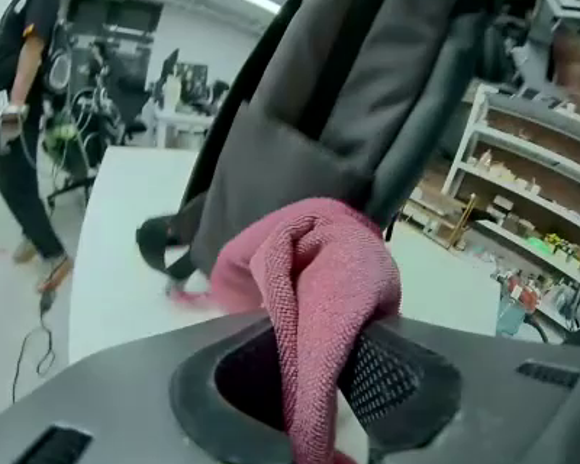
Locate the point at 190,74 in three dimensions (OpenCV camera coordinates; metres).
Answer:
(-0.793, -1.165, 1.349)

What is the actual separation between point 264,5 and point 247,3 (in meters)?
0.835

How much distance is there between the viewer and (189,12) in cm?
285.8

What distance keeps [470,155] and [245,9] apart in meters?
4.485

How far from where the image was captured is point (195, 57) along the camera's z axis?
3.479 metres

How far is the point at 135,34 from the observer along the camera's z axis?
2739mm

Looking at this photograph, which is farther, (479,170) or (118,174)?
(479,170)

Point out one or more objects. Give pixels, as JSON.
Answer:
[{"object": "backpack", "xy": [354, 73]}, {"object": "cloth", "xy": [318, 293]}]

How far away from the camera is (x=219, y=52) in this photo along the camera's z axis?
3614 mm

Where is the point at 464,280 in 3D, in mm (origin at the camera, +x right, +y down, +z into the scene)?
(332, 106, 350)

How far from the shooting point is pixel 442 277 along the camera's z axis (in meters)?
0.341

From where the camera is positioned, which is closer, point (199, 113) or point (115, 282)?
point (115, 282)

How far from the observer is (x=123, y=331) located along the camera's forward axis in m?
0.153

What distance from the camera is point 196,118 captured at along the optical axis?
1507 millimetres

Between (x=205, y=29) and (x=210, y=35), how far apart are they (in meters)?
0.172

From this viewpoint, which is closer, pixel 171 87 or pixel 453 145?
pixel 171 87

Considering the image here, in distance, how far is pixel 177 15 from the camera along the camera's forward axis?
110.72 inches

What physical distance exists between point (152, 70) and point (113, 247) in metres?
5.084
